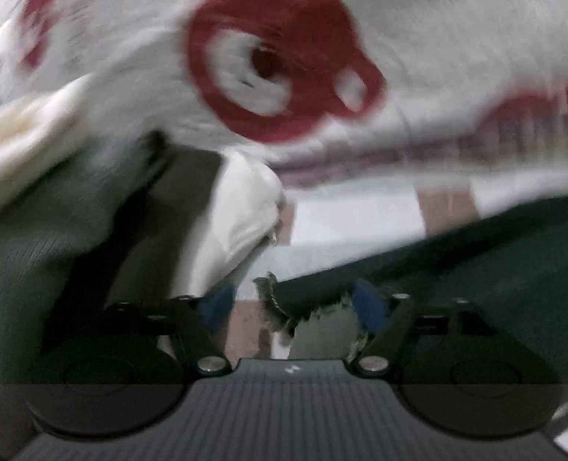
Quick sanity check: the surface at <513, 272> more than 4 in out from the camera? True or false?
True
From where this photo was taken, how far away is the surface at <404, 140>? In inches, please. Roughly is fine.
12
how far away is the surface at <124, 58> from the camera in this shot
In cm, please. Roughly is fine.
31
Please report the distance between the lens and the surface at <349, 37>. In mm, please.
241
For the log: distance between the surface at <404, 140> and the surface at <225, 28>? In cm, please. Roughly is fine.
26
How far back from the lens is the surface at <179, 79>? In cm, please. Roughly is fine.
33
